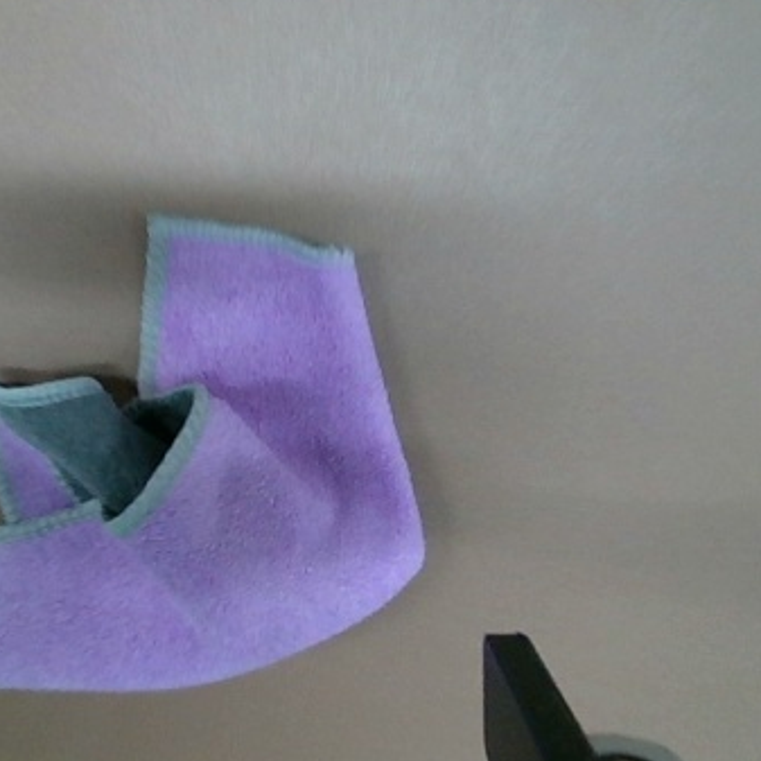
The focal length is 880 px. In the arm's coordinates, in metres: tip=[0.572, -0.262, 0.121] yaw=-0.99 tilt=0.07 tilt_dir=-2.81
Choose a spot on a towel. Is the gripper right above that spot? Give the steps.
Towel: at (204, 529)
Spot straight below the gripper: (255, 458)
Gap right in the image ≈ -0.015 m
Gap up in the image ≈ -0.020 m
Image right, in the arm's axes = (cos(yaw), sin(yaw)) = (cos(-0.99), sin(-0.99)) = (0.549, -0.836)
Image up, in the arm's axes = (-sin(yaw), cos(yaw)) = (0.836, 0.549)
Move = gap right × image right + gap up × image up = -0.015 × (0.549, -0.836) + (-0.020) × (0.836, 0.549) = (-0.025, 0.002) m
Goal = tip + move = (0.572, -0.262) + (-0.025, 0.002) = (0.547, -0.260) m
Distance to move = √((-0.025)² + 0.002²) = 0.025 m
Lined up (within 0.02 m)? 0.025 ≥ 0.02, so no
